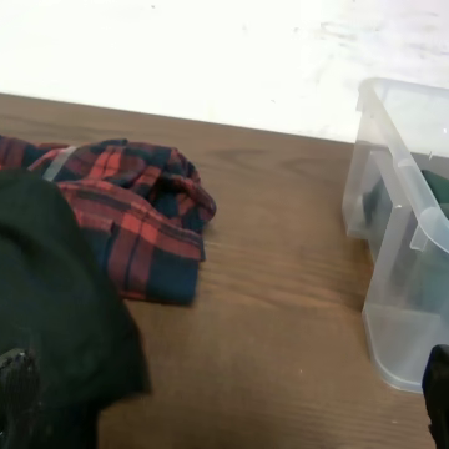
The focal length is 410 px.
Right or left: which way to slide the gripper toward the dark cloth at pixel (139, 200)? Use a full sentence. Measured against the claw, the dark cloth at pixel (139, 200) lies left.
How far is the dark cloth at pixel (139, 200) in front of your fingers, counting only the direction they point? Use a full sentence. Looking down the gripper's axis, the fingertips are behind the dark cloth at pixel (139, 200) by 21.8 cm.
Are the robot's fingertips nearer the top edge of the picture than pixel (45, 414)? Yes.
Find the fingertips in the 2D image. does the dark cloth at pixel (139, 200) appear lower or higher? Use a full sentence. In the 2D image, the dark cloth at pixel (139, 200) appears higher than the fingertips.
